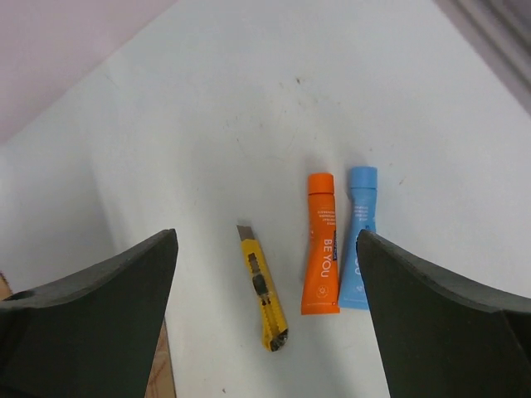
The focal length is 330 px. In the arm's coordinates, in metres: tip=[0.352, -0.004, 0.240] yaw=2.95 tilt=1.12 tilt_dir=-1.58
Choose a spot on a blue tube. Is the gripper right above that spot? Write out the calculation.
Blue tube: pixel (363, 177)
Spot straight below the gripper: (347, 247)
Gap right in the image ≈ 0.023 m
Gap up in the image ≈ 0.070 m
Image right, in the arm's axes = (cos(yaw), sin(yaw)) = (cos(2.95), sin(2.95)) = (-0.982, 0.190)
Image up, in the arm's axes = (-sin(yaw), cos(yaw)) = (-0.190, -0.982)
Move = gap right * image right + gap up * image up = 0.023 * (-0.982, 0.190) + 0.070 * (-0.190, -0.982) = (-0.036, -0.064) m
New position = tip + move = (0.352, -0.004) + (-0.036, -0.064) = (0.316, -0.068) m
Length of the move = sqrt((-0.036)^2 + (-0.064)^2) = 0.073 m
Lined up (within 0.02 m)? 0.073 >= 0.02, so no
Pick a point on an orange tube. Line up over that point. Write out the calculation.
Orange tube: pixel (321, 282)
Spot straight below the gripper: (347, 247)
Gap right in the image ≈ -0.026 m
Gap up in the image ≈ -0.036 m
Image right, in the arm's axes = (cos(yaw), sin(yaw)) = (cos(2.95), sin(2.95)) = (-0.982, 0.190)
Image up, in the arm's axes = (-sin(yaw), cos(yaw)) = (-0.190, -0.982)
Move = gap right * image right + gap up * image up = -0.026 * (-0.982, 0.190) + (-0.036) * (-0.190, -0.982) = (0.032, 0.030) m
New position = tip + move = (0.352, -0.004) + (0.032, 0.030) = (0.384, 0.026) m
Length of the move = sqrt(0.032^2 + 0.030^2) = 0.044 m
Lined up before moving (within 0.02 m)? 0.044 >= 0.02, so no
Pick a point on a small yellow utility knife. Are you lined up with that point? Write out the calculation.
Small yellow utility knife: pixel (274, 321)
Spot straight below the gripper: (347, 247)
Gap right in the image ≈ -0.082 m
Gap up in the image ≈ -0.079 m
Image right, in the arm's axes = (cos(yaw), sin(yaw)) = (cos(2.95), sin(2.95)) = (-0.982, 0.190)
Image up, in the arm's axes = (-sin(yaw), cos(yaw)) = (-0.190, -0.982)
Move = gap right * image right + gap up * image up = -0.082 * (-0.982, 0.190) + (-0.079) * (-0.190, -0.982) = (0.096, 0.062) m
New position = tip + move = (0.352, -0.004) + (0.096, 0.062) = (0.448, 0.058) m
Length of the move = sqrt(0.096^2 + 0.062^2) = 0.114 m
Lined up (within 0.02 m)? 0.114 >= 0.02, so no
